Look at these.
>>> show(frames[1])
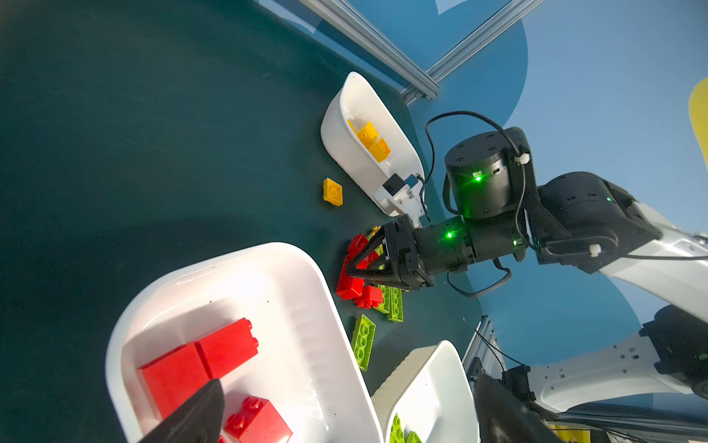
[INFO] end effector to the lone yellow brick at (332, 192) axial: 30.0cm
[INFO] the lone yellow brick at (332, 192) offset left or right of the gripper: Left by 2.2cm
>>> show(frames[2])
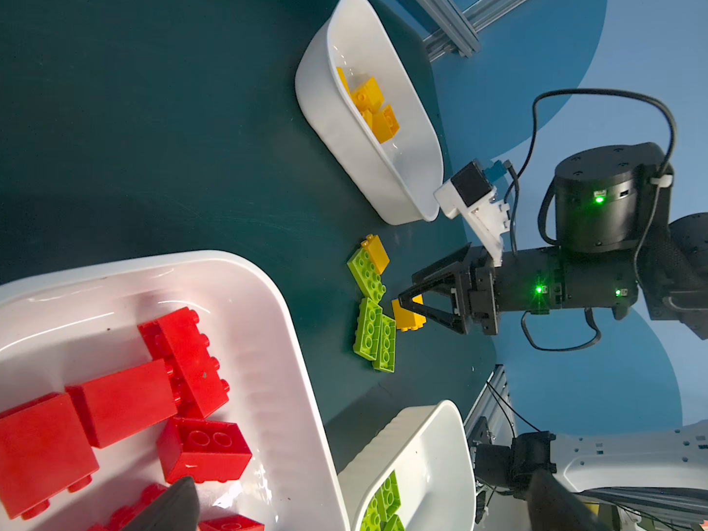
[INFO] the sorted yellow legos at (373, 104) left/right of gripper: Right
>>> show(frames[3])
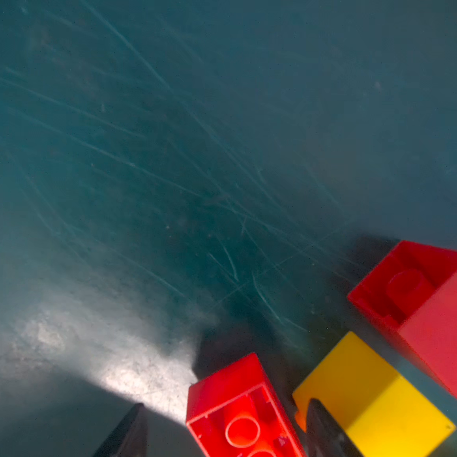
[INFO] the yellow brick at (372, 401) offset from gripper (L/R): Right by 4.9cm
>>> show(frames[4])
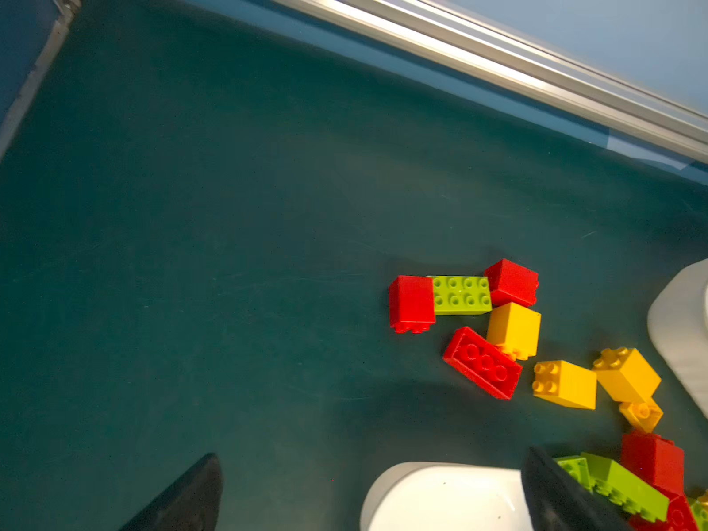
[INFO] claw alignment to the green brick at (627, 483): Right by 22.4cm, down by 17.0cm
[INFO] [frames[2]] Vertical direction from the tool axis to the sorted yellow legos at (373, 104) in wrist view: Up
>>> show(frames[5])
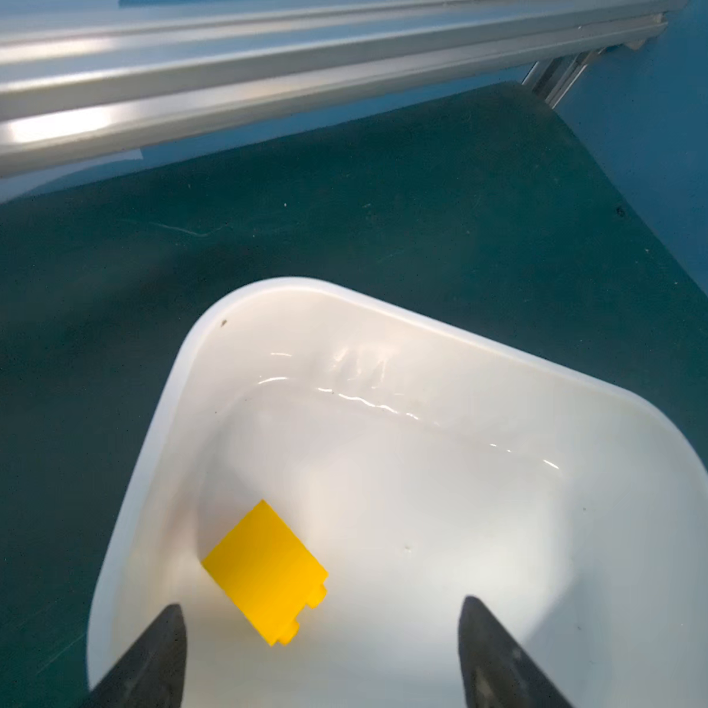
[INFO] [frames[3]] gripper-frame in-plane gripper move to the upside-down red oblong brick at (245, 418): Right by 0.8cm, down by 0.9cm
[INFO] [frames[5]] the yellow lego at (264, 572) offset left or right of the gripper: Left by 2.0cm
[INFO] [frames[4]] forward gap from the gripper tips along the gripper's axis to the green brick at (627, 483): 9.4cm
